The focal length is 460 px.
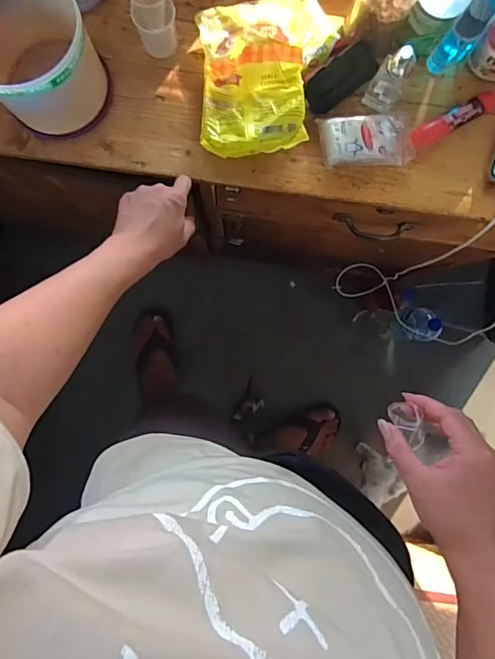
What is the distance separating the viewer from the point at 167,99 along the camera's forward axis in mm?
593

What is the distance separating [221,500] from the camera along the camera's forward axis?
14.11 inches

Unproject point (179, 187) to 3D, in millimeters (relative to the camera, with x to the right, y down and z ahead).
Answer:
(-87, -182, 564)

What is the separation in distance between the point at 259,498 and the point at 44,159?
1.714 feet

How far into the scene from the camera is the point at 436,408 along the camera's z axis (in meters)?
0.460

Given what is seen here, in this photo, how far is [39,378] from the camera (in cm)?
37.5

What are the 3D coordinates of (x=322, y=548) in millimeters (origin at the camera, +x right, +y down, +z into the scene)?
(52, 149, 342)

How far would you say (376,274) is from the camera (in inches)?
48.20

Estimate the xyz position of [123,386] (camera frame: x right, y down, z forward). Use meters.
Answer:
(-0.358, 0.156, 1.356)

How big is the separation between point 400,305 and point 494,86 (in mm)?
651

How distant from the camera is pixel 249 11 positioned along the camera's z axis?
546 mm

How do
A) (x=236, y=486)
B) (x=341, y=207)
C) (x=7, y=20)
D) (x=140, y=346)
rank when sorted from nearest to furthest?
(x=236, y=486)
(x=7, y=20)
(x=341, y=207)
(x=140, y=346)

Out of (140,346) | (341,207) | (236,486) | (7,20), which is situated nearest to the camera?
(236,486)

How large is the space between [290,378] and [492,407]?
633 millimetres

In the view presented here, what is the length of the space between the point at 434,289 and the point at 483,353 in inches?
15.42

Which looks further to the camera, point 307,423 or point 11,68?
point 307,423

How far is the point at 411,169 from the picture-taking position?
1.992ft

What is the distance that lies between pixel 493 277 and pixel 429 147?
1.356 feet

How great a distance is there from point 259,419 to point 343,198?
91.3cm

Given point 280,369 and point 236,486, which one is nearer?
point 236,486

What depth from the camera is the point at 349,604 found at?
1.005ft

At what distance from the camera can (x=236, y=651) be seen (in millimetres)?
219

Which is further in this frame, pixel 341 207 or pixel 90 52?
pixel 341 207
